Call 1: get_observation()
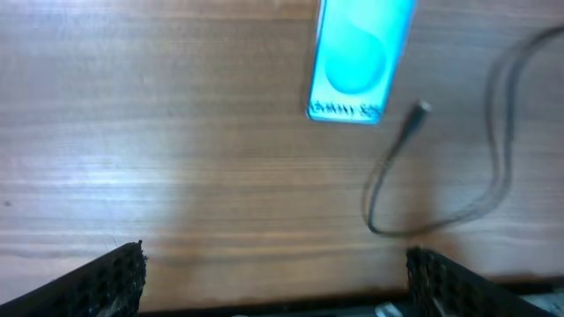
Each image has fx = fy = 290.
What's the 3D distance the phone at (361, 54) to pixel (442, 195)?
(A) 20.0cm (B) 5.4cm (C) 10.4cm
A
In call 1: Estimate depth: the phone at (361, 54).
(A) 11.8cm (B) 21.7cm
B
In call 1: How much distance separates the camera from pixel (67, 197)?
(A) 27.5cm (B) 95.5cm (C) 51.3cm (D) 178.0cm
A
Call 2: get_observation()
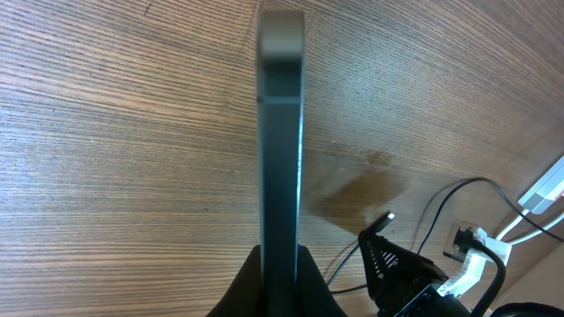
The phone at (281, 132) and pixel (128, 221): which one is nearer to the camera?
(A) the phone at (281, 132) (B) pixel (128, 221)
A
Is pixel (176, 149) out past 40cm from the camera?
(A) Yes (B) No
B
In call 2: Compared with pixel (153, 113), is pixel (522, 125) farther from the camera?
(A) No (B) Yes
B
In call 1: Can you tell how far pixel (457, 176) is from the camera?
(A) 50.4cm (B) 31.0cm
B
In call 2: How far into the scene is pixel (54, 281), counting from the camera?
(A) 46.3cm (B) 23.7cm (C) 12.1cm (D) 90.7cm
B
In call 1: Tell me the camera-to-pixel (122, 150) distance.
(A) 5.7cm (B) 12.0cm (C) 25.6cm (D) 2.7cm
C
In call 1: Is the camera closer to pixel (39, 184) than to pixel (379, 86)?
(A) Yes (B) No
B
